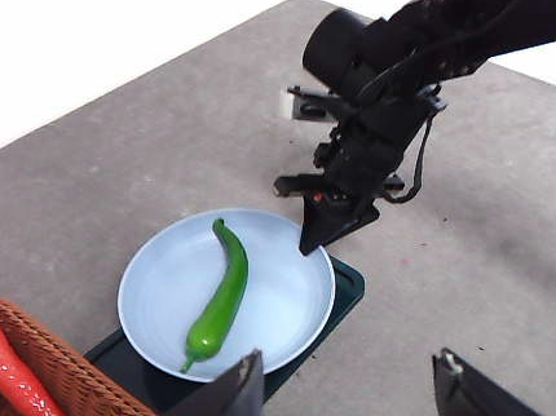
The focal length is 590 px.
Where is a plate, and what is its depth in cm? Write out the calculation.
Location: (170, 279)
Edges: (118, 310), (334, 277)
Size in pixels = √((334 - 118)² + (310 - 277)²) = 219 px
True size ≈ 21.2 cm
Depth = focal length · true size / size in pixels = 590 · 21.2 / 219 = 57.1 cm
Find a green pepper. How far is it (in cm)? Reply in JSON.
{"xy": [207, 333], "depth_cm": 55.1}
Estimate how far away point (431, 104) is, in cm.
47.9
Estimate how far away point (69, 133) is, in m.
0.800
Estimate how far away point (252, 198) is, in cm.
72.6
